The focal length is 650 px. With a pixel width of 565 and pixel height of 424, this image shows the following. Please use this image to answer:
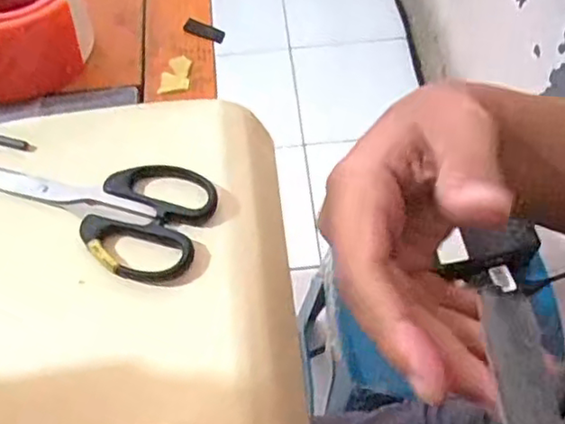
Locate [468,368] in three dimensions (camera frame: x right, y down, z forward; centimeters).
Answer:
(6.9, 5.8, 24.1)

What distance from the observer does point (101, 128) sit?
41.6 cm

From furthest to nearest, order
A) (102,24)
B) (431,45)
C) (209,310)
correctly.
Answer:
(431,45) → (102,24) → (209,310)

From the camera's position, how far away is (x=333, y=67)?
1.693 metres

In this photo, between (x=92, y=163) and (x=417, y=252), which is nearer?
(x=417, y=252)

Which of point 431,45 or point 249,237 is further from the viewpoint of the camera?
point 431,45

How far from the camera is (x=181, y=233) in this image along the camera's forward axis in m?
0.376

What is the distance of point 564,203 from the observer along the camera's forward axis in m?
0.400

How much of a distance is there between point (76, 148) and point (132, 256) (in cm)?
9.1

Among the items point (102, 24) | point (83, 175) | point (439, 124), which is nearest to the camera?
point (439, 124)

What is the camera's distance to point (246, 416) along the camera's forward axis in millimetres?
339

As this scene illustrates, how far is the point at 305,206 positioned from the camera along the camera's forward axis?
4.861ft

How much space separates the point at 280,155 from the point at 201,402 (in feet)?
3.806

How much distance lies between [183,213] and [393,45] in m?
1.349

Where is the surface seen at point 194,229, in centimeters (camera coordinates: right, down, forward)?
(-5.2, 1.0, 37.8)

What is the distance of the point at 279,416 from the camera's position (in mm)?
344

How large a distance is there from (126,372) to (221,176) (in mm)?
132

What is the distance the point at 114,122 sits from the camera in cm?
41.8

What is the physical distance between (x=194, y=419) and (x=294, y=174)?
1.176 metres

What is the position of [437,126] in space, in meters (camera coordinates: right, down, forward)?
(0.065, -0.036, 0.274)

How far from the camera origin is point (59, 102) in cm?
43.7

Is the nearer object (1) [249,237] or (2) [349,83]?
(1) [249,237]

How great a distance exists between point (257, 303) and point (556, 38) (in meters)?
0.709
